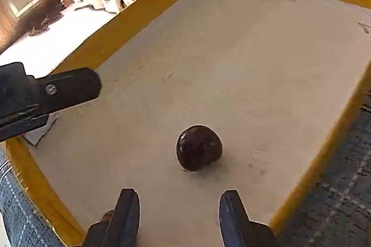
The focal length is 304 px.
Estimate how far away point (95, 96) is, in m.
0.164
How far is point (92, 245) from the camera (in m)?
0.086
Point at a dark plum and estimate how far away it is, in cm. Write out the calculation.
Pixel: (199, 147)
Opposite edges: (177, 158), (218, 137)
Apparent size = √((218 − 177)² + (158 − 137)²) = 46 px
True size ≈ 2.9 cm
Distance = focal length × true size / apparent size = 304 × 2.9 / 46 = 19.2 cm
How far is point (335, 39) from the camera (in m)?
0.236
